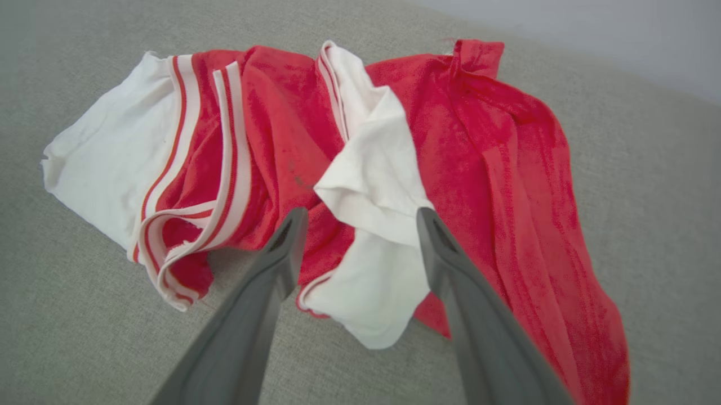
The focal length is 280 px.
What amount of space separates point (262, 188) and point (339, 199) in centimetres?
5.3

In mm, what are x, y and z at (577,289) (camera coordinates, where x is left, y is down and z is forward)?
(-134, 56, 163)

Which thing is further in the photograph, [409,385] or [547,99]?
[547,99]

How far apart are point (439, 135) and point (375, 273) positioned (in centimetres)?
12.7

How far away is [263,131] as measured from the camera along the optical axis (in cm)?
15.0

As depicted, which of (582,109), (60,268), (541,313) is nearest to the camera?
(541,313)

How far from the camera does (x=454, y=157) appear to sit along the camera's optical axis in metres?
0.201

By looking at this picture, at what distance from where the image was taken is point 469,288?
2.85 inches

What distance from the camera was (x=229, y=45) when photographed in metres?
0.254

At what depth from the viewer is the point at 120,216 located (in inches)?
7.32

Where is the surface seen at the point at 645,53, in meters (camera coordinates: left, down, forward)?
(-0.384, -0.195, 0.345)

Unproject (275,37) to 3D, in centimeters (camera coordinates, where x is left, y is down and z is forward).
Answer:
(7.8, -15.1, 25.7)

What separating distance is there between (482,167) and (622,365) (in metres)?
0.139

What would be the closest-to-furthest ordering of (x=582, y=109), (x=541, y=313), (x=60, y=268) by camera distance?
(x=541, y=313)
(x=60, y=268)
(x=582, y=109)

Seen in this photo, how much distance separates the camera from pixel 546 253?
174mm

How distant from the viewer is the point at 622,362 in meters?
0.142

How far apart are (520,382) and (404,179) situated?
0.089 m

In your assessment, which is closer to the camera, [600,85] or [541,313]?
[541,313]

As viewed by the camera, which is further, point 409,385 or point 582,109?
point 582,109

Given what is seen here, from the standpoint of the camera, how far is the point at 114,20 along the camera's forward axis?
277 mm

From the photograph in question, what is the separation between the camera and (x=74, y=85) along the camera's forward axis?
242 millimetres

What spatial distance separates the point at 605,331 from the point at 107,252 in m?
0.321

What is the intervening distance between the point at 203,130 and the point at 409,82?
15.9cm
